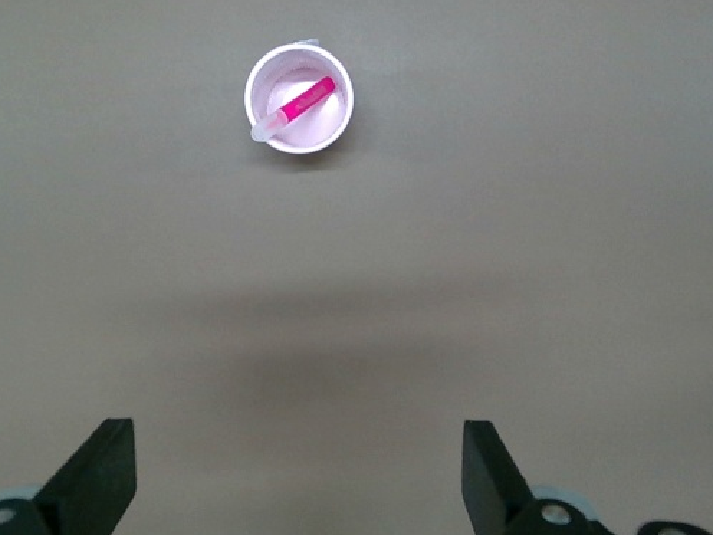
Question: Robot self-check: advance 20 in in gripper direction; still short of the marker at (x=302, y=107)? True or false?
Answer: False.

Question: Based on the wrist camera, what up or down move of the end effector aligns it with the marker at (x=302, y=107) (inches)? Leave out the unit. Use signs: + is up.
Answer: 5.3

